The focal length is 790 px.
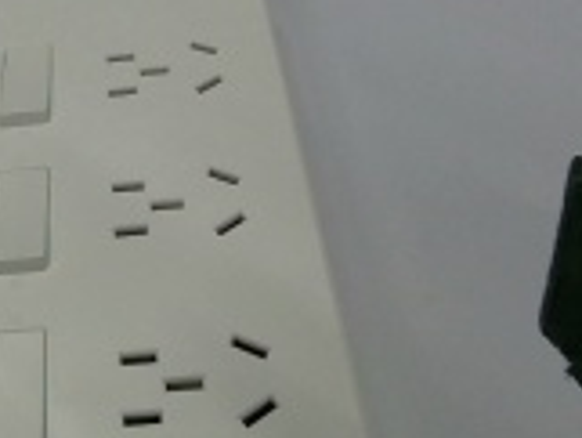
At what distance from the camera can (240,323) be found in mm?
170

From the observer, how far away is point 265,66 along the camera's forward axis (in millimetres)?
211

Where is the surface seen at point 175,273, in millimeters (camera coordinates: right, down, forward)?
(-26, 12, 175)

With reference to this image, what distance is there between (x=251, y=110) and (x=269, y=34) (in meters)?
0.028

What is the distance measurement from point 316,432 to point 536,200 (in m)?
0.098

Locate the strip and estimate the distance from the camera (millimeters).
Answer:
(142, 298), 171 millimeters

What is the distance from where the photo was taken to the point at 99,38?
214mm

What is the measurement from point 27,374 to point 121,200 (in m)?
0.047

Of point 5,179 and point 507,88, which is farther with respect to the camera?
point 507,88

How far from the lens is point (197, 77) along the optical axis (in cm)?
20.8

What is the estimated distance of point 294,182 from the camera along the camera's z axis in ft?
0.625

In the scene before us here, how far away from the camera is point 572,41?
0.258m

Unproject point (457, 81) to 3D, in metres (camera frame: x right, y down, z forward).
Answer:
(0.048, -0.041, 0.246)

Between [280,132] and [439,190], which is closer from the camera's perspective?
[280,132]

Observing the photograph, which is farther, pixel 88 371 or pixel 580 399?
pixel 580 399

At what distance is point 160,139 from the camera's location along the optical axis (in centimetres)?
19.5

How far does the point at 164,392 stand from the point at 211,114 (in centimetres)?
7.4

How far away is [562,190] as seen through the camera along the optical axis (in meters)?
0.227
